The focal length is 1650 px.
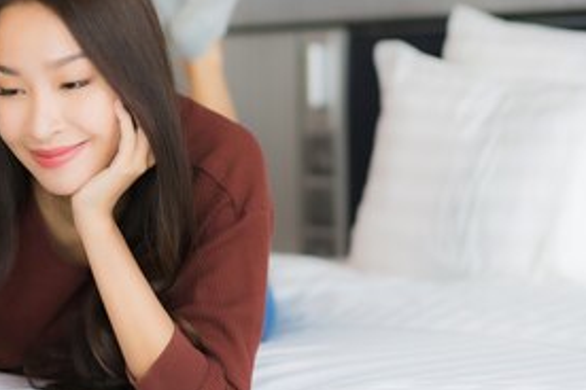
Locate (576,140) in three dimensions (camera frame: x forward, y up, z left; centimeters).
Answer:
(267, 9, -45)

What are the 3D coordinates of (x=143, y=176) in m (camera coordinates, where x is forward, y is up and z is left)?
(1.89, 0.02, 0.17)

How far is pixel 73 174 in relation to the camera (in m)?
1.77

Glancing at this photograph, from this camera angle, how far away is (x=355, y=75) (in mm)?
3633

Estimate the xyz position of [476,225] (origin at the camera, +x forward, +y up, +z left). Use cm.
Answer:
(276, -5, -30)

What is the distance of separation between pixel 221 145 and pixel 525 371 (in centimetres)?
44

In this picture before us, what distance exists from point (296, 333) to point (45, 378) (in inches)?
19.6

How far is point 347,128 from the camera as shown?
3.66 meters

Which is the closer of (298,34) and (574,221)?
(574,221)

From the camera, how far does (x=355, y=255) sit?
3.02m

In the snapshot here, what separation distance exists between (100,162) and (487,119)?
119 centimetres

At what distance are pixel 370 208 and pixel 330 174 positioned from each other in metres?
0.70

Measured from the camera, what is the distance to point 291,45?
3824 millimetres

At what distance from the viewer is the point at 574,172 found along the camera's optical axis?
2.66m

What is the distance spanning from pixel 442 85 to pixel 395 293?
57 centimetres

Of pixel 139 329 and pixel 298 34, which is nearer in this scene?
pixel 139 329

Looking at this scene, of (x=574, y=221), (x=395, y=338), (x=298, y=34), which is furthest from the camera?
(x=298, y=34)

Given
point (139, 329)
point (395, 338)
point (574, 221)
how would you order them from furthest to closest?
point (574, 221) → point (395, 338) → point (139, 329)

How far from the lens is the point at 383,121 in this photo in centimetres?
309

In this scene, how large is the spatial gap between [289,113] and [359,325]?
1446 millimetres

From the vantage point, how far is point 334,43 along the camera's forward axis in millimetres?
3689

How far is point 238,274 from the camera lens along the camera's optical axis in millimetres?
1824

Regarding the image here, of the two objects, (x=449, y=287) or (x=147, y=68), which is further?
(x=449, y=287)
